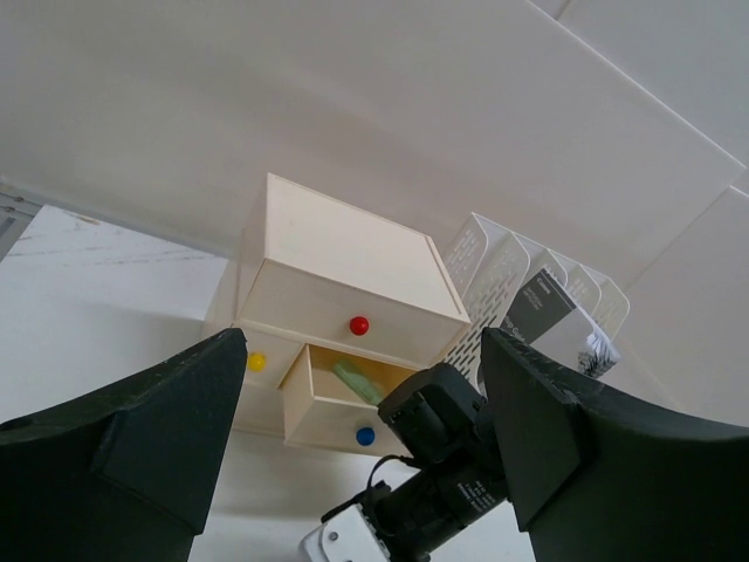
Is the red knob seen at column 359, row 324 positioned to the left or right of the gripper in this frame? left
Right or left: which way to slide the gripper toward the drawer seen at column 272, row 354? left
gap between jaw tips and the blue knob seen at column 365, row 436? 33.1 cm
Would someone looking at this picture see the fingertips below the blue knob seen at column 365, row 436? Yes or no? no
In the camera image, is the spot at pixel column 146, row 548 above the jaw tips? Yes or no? no
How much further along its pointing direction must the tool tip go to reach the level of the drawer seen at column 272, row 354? 15.7 cm
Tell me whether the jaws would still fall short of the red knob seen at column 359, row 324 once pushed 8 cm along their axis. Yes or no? yes
